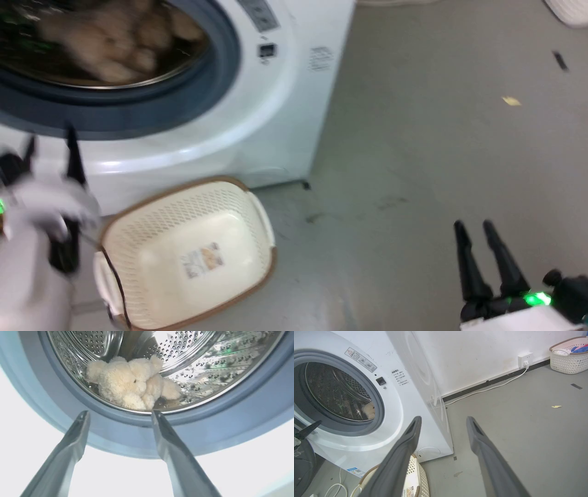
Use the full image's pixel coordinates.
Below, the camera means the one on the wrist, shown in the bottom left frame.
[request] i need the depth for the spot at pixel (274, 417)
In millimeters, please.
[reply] 213 mm
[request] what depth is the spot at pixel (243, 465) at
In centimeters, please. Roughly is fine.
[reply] 27 cm
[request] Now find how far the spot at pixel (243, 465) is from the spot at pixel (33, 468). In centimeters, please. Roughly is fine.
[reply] 34 cm
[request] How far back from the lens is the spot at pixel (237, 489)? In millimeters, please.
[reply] 321 mm
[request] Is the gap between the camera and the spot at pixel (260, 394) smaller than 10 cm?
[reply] no
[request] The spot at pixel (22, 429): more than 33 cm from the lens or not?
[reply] no
